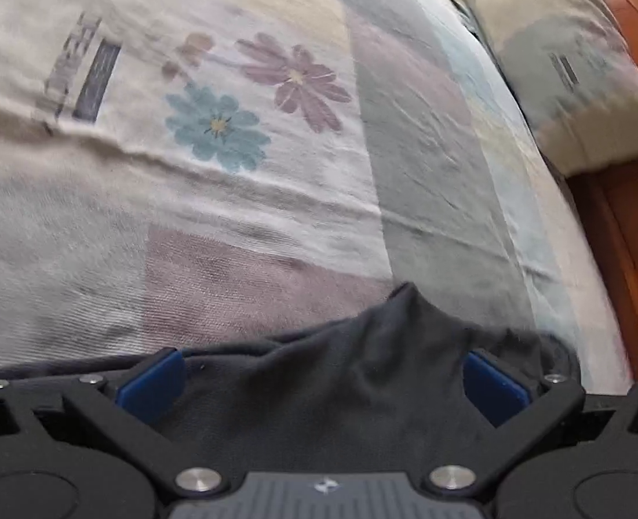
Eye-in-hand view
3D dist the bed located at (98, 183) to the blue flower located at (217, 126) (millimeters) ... 94
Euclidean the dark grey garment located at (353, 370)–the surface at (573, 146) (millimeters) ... 805
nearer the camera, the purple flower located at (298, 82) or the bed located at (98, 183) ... bed
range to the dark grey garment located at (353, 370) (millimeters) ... 226
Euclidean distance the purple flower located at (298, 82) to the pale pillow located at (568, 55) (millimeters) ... 749
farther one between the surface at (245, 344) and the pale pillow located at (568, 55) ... pale pillow located at (568, 55)
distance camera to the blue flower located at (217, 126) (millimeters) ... 256
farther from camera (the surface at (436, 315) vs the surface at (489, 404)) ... surface at (436, 315)
